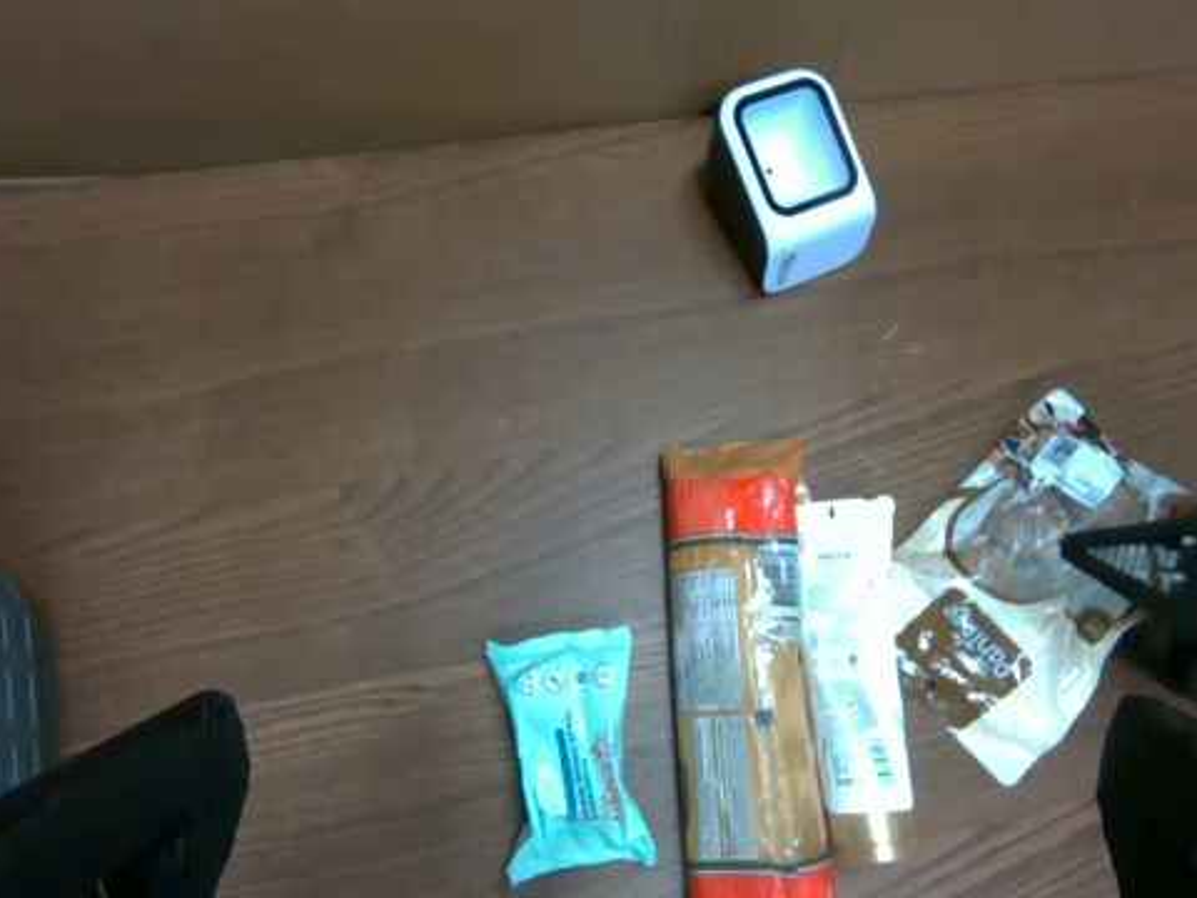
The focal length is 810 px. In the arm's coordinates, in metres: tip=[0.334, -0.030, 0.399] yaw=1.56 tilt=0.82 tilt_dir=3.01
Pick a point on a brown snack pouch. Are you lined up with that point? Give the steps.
Brown snack pouch: pixel (744, 724)
Where the gripper would land, going straight down: (568, 751)
Error right in the picture ≈ 0.097 m
Error up in the picture ≈ 0.015 m
Picture right, in the arm's axes = (cos(yaw), sin(yaw)) = (cos(1.56), sin(1.56)) = (0.011, 1.000)
Picture up, in the arm's axes = (-sin(yaw), cos(yaw)) = (-1.000, 0.011)
Move = error right × picture right + error up × picture up = 0.097 × (0.011, 1.000) + 0.015 × (-1.000, 0.011) = (-0.014, 0.097) m
Target = tip + move = (0.334, -0.030) + (-0.014, 0.097) = (0.320, 0.067) m
Length of the move = √((-0.014)² + 0.097²) = 0.098 m
Lined up (within 0.02 m)? 0.098 ≥ 0.02, so no
